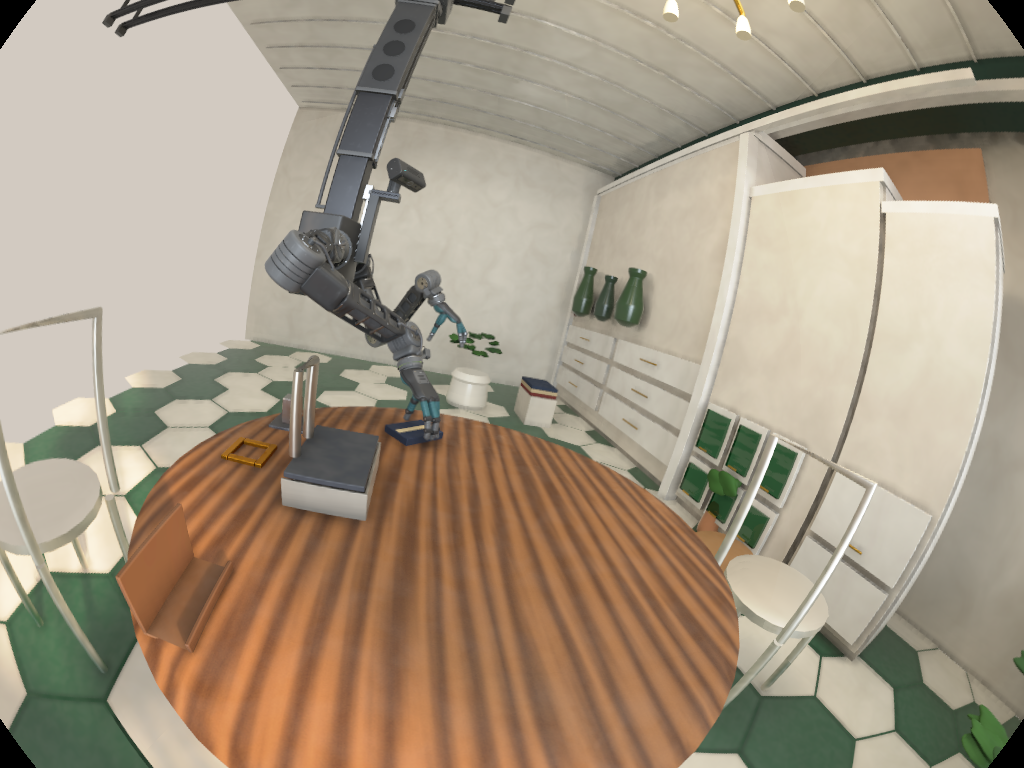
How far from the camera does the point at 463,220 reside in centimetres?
457.0

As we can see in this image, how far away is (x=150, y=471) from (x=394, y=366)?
3.664 meters

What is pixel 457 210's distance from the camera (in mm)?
4516

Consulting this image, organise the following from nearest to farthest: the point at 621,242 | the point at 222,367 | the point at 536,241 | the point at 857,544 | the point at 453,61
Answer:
the point at 857,544 < the point at 453,61 < the point at 222,367 < the point at 621,242 < the point at 536,241

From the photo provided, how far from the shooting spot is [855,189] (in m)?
1.208

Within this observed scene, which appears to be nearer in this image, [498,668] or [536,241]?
[498,668]

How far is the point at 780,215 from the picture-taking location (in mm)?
1792

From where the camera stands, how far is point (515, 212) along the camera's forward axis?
468.7 cm

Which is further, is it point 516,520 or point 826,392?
point 826,392

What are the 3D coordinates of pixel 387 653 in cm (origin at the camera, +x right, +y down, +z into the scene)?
(-13.0, 28.0, 29.7)

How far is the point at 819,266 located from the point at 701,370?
3.697ft

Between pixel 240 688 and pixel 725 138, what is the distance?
3.707 metres

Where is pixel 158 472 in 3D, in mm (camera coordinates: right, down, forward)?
(-1824, 457, 1238)

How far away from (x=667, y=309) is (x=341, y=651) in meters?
3.229

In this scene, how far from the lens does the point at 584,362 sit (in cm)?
433.7

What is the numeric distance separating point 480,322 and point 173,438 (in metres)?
3.969

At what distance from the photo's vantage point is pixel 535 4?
1.665 metres

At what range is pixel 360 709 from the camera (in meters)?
0.221

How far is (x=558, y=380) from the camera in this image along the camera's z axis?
502.2 cm

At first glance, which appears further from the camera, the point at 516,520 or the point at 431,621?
the point at 516,520

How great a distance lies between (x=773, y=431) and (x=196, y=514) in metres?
2.428

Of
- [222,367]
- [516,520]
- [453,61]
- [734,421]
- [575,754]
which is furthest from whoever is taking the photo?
[222,367]

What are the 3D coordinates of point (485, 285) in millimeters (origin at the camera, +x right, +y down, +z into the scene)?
(-359, -1334, 4865)
